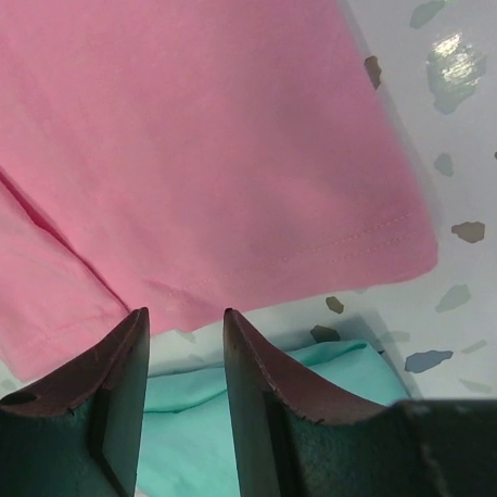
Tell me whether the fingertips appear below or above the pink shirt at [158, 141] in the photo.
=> below
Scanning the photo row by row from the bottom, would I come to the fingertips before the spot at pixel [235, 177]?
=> yes
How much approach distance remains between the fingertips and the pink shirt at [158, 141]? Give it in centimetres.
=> 5.4
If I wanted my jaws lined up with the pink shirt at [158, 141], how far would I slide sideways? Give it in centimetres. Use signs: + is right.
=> -1.0
